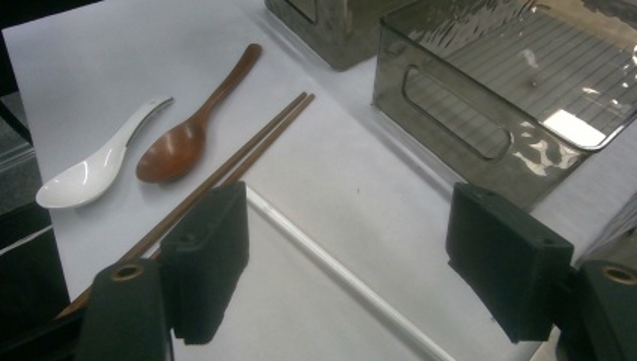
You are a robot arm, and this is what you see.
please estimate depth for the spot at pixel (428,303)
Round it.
Approx. 19cm
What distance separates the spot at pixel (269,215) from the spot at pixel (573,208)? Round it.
Approx. 21cm
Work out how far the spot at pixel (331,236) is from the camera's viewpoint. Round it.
Approx. 22cm
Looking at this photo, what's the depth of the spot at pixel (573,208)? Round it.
Approx. 22cm
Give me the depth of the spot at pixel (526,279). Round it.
Approx. 7cm
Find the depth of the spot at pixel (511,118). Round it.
Approx. 18cm
